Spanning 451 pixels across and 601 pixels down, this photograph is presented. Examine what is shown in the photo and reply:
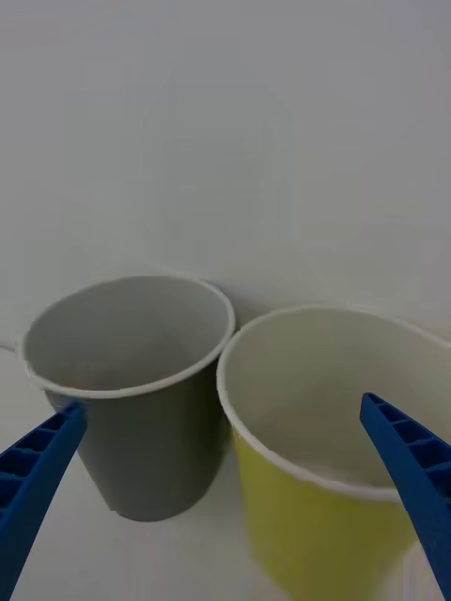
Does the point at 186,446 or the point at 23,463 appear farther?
the point at 186,446

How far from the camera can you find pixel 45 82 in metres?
0.411

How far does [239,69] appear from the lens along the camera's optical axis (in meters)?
0.330

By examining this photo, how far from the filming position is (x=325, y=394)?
0.405 meters

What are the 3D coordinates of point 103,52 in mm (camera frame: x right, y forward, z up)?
(-120, 370, 255)

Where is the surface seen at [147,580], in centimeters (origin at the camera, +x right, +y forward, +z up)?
(-7.5, 36.6, -27.9)

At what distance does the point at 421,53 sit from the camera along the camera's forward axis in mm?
276

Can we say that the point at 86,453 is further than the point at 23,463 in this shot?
Yes

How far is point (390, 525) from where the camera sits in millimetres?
235

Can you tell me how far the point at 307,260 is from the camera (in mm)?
392

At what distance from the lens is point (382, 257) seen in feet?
1.171

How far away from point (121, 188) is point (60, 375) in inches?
8.85

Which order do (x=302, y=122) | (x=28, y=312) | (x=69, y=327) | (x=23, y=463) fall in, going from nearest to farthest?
(x=23, y=463) < (x=302, y=122) < (x=69, y=327) < (x=28, y=312)

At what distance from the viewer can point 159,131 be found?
1.278 feet

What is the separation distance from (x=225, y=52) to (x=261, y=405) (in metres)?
0.339

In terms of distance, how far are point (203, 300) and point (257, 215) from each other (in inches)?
4.53

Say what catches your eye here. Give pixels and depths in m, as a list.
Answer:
- yellow-green bin (301, 507): 0.246 m

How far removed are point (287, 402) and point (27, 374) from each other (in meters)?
0.257
